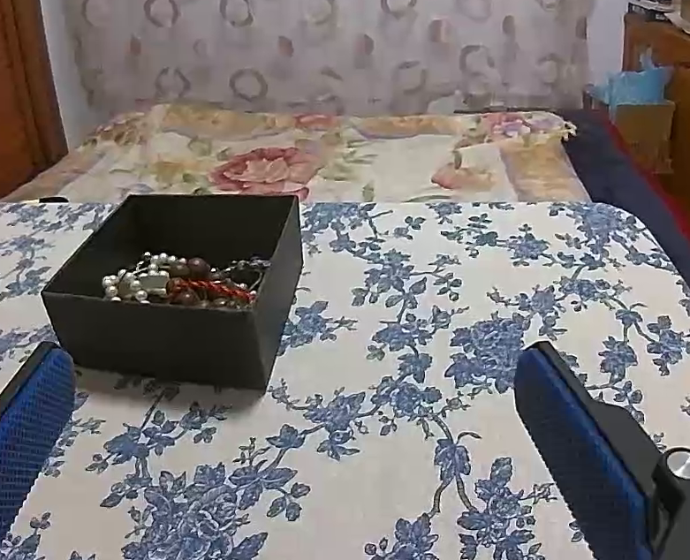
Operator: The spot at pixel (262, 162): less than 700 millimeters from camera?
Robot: No
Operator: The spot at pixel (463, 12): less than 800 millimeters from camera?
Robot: No
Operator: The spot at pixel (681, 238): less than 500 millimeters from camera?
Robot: No
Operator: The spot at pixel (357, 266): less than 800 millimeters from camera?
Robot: Yes
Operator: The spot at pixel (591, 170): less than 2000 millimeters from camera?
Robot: Yes
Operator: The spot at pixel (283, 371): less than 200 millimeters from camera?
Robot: No
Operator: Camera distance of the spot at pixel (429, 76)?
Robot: 2066 millimeters
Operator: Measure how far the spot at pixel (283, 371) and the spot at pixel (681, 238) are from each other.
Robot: 882 millimeters
